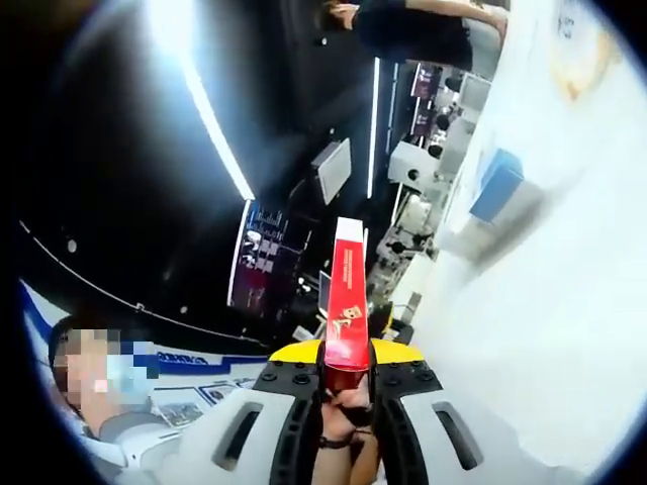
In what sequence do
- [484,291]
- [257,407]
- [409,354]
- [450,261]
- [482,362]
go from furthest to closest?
[450,261] > [484,291] > [482,362] > [409,354] > [257,407]

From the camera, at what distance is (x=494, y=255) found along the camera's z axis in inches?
8.79

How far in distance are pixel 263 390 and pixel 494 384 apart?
15.8 cm

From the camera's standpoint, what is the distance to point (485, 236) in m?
0.246

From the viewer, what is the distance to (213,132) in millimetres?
1306

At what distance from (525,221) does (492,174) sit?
2.51 inches

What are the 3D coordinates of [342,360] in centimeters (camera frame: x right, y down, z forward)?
(-0.1, 5.7, 9.5)

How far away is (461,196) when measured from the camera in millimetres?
284

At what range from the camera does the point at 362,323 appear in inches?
4.56

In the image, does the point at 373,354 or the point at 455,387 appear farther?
the point at 455,387

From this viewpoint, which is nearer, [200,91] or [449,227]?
[449,227]

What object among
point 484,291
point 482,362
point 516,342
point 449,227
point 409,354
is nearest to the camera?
point 409,354

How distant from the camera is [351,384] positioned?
9.7 centimetres

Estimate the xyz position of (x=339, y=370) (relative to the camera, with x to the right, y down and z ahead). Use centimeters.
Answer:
(-0.2, 6.1, 9.2)

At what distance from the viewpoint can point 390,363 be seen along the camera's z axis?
0.081 meters

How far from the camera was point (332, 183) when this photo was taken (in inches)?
149.31

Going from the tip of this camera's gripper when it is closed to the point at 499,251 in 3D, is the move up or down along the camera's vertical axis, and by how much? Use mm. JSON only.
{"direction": "up", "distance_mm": 48}

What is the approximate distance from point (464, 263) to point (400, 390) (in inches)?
13.66

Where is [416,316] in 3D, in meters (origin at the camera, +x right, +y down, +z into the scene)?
(0.197, 0.196, 0.537)

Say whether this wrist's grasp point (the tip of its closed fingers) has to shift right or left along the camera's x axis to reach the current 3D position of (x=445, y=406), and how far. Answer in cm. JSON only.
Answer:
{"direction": "right", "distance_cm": 2.2}

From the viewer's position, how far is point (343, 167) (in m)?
3.805

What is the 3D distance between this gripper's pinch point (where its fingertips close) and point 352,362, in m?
0.034

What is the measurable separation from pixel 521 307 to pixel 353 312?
0.139m

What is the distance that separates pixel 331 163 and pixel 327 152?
0.206 meters

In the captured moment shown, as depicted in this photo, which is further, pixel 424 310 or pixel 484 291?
pixel 424 310

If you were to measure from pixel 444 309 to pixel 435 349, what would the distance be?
8.4 cm

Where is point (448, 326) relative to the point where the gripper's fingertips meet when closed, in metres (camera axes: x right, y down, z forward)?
(0.143, 0.066, 0.145)
